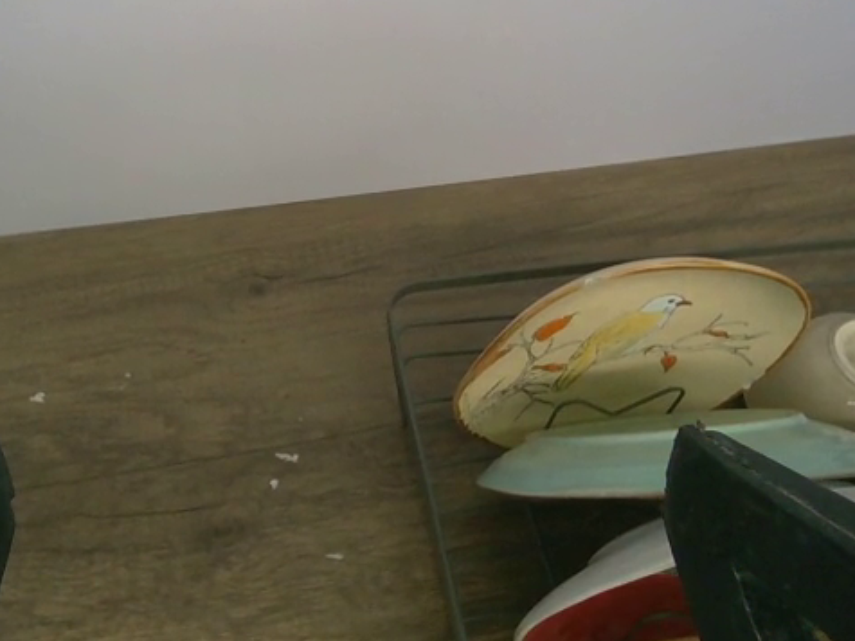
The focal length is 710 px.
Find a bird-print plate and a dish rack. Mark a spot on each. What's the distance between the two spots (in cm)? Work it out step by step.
Bird-print plate: at (652, 335), depth ~ 40.8 cm
Dish rack: at (503, 548), depth ~ 43.3 cm
Gap in the image plane ~ 15.8 cm
Depth gap = 43.3 - 40.8 = 2.5 cm
Distance = sqrt(gap in the image plane**2 + depth gap**2) = sqrt(15.8**2 + 2.5**2) = 16.0 cm
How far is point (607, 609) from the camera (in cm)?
27.2
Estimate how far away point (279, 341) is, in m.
0.53
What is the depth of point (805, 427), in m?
0.32
